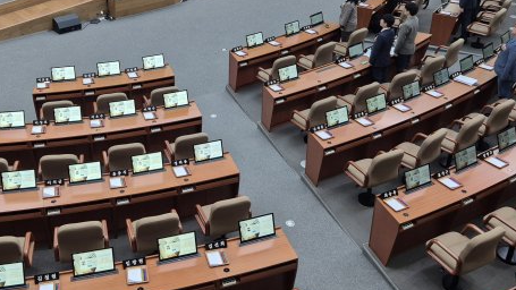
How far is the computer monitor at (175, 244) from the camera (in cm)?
550.8
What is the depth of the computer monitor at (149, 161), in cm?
681.2
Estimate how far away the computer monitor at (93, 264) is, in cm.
532.4
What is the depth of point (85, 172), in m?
6.605
